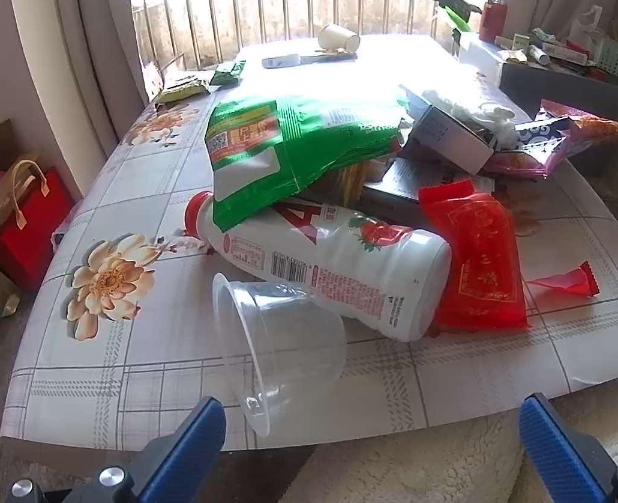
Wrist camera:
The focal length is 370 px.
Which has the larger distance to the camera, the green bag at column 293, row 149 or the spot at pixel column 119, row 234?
spot at pixel column 119, row 234
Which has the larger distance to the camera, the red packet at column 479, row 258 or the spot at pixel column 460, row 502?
red packet at column 479, row 258
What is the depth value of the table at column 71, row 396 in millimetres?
220
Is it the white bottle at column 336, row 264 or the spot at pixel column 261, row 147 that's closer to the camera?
white bottle at column 336, row 264
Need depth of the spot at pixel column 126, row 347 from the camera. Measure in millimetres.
248
